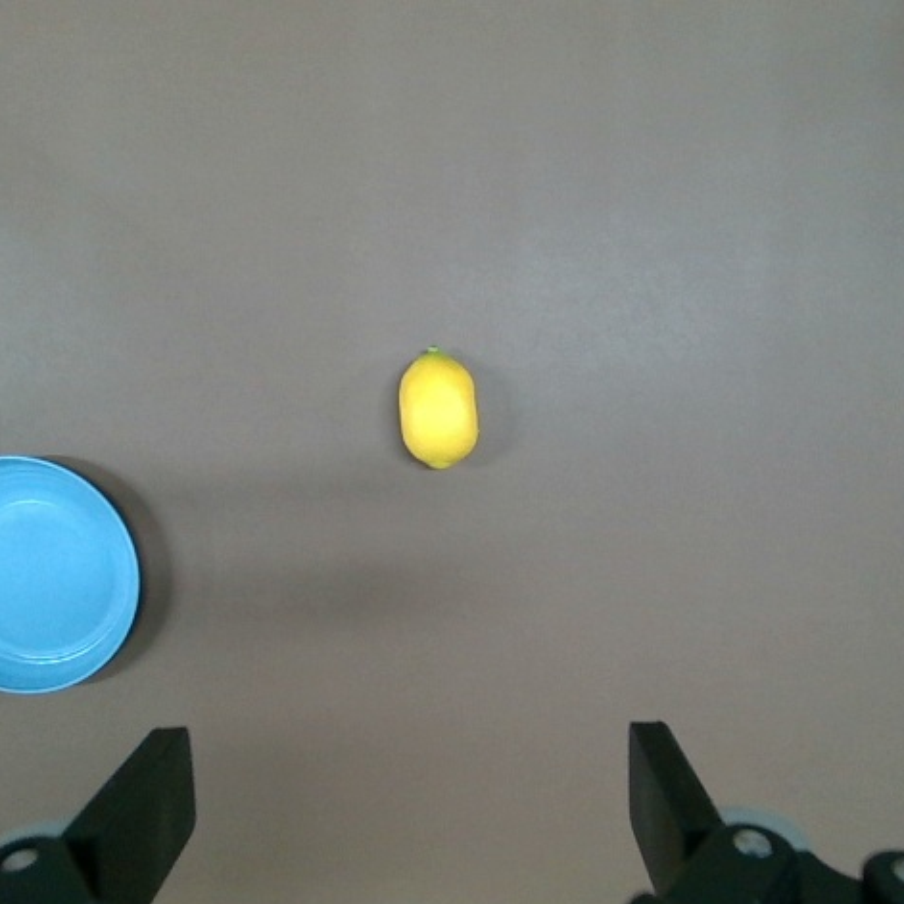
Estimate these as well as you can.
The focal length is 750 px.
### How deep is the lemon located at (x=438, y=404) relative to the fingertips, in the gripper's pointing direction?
15 in

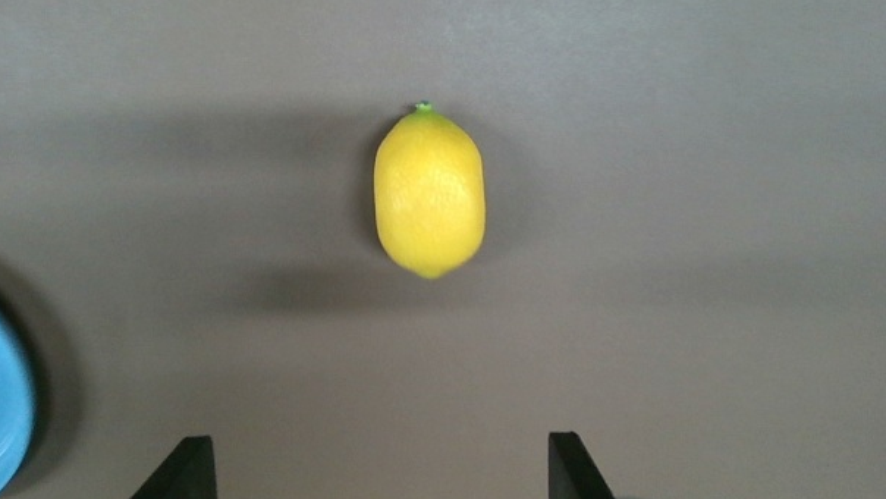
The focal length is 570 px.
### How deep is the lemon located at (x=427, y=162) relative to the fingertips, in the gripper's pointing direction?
5 in

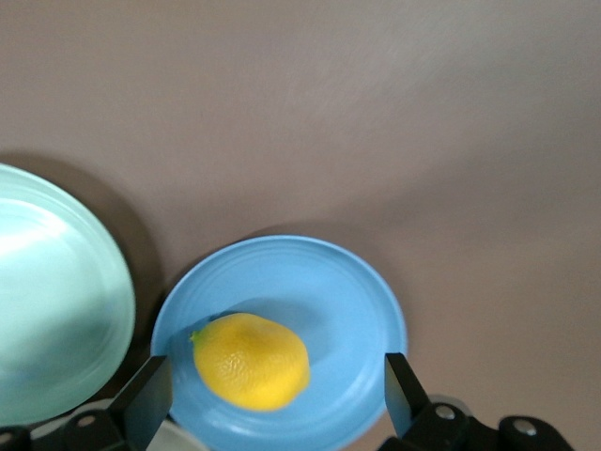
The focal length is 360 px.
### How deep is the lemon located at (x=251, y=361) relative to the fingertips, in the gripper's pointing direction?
3 in

